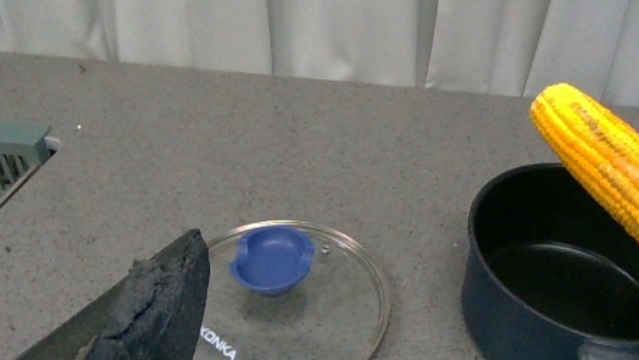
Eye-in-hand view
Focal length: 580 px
[INFO] lateral correction for the pot at x=572, y=310: right
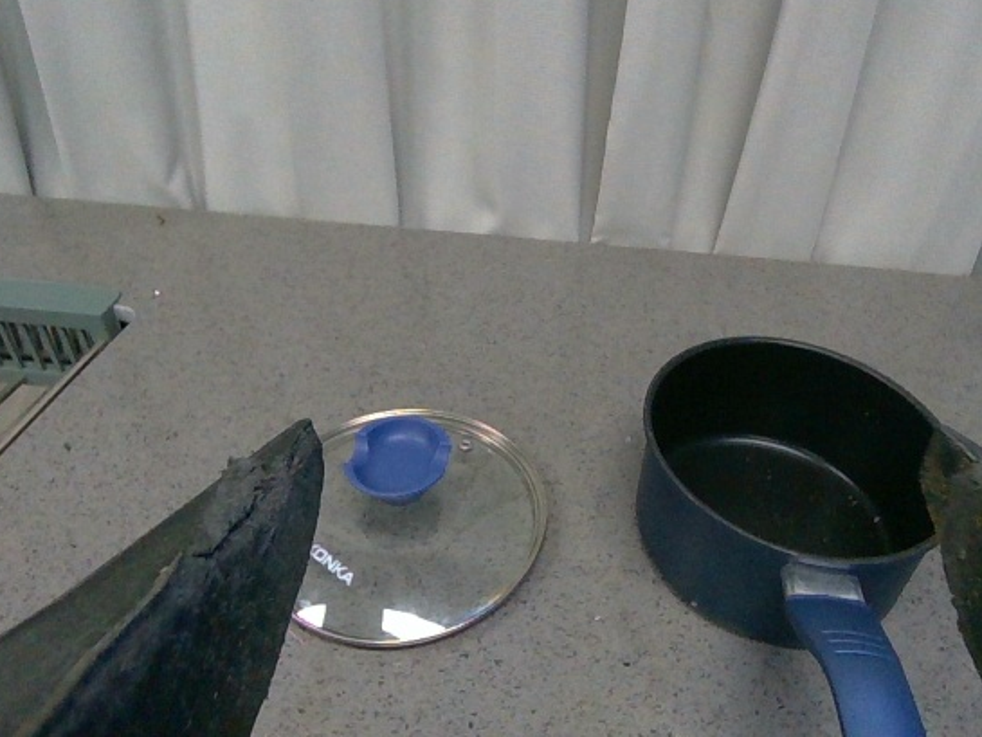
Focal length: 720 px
[INFO] lateral correction for the pot at x=781, y=510: right
